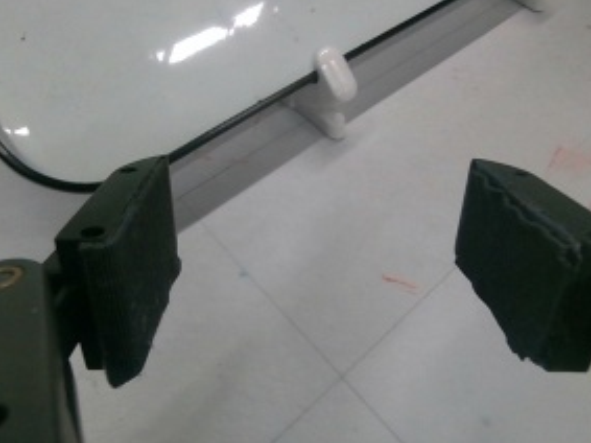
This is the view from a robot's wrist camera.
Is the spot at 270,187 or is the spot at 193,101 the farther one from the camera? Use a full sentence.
In this photo, of the spot at 270,187 and the spot at 193,101, the more distant one is the spot at 270,187.
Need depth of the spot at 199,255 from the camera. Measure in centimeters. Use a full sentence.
The depth of the spot at 199,255 is 16.7cm.
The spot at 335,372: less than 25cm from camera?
yes
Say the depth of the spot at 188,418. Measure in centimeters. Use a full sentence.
The estimated depth of the spot at 188,418 from the camera is 13.5cm.
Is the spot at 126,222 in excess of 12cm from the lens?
no
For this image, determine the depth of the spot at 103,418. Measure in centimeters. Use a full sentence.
From the lens, the spot at 103,418 is about 13.3cm away.
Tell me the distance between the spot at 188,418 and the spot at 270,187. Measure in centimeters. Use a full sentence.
From the spot at 188,418 to the spot at 270,187 it is 9.3cm.
